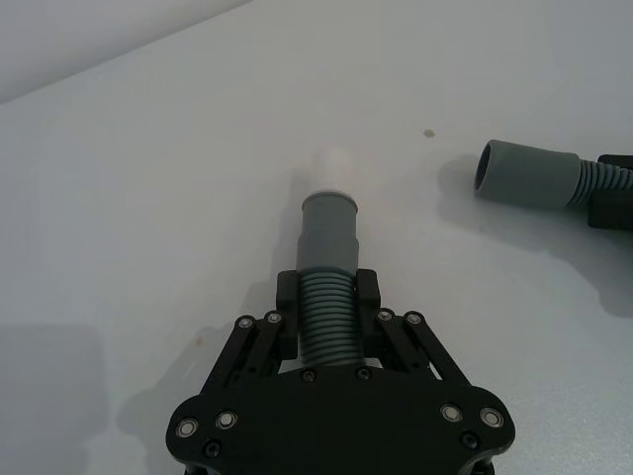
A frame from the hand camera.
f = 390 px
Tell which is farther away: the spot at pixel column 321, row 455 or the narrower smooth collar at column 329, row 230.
narrower smooth collar at column 329, row 230
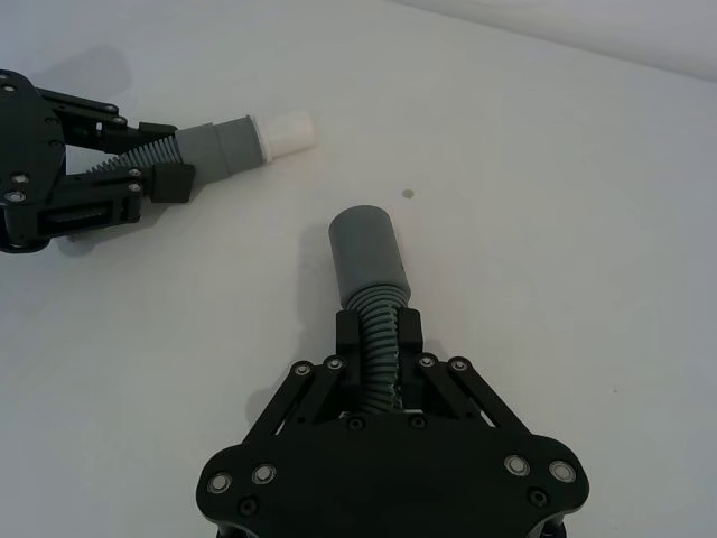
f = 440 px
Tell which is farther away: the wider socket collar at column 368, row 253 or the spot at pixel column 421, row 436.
wider socket collar at column 368, row 253
